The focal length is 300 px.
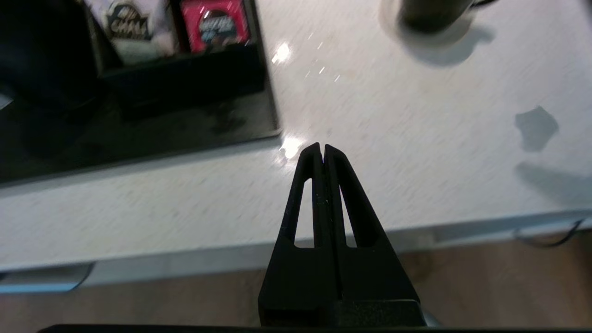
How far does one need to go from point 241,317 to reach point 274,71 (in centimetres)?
99.2

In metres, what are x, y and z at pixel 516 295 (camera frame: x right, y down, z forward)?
(0.798, 0.462, 1.072)

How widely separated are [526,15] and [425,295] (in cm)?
97.3

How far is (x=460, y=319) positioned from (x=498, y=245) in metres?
0.309

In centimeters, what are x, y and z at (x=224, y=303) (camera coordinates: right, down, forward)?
(-26.0, 50.2, 110.6)

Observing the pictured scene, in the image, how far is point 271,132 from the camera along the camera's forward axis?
33.9cm

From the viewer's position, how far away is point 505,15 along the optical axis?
0.388m

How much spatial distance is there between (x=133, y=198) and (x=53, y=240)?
0.090 meters

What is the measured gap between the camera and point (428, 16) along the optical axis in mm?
360

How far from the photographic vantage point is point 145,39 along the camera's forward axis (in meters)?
0.320

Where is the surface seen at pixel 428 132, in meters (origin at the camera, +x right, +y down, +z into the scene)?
(0.153, -0.040, 0.346)

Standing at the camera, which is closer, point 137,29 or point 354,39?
point 137,29

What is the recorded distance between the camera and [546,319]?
104.6 cm

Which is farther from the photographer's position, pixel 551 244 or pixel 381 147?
pixel 551 244

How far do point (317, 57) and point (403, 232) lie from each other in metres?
0.233

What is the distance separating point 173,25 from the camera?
0.315m

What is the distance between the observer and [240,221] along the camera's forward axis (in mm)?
319

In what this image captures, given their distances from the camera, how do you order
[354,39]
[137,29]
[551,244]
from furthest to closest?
[551,244] > [354,39] > [137,29]

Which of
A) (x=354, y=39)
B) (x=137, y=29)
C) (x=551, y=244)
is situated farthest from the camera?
(x=551, y=244)

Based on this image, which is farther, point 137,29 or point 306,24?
point 306,24

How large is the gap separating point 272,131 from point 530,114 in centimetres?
29.8

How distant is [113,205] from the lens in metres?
0.327

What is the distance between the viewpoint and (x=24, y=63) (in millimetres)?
292
